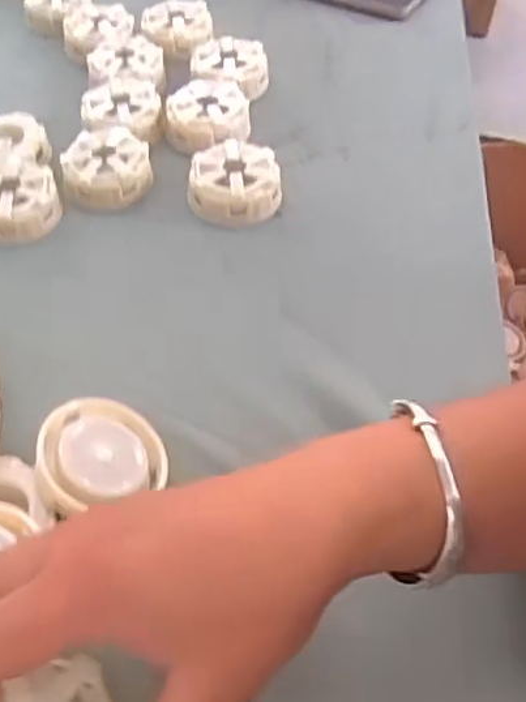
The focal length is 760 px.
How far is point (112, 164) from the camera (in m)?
0.52
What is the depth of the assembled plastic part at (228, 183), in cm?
51.9
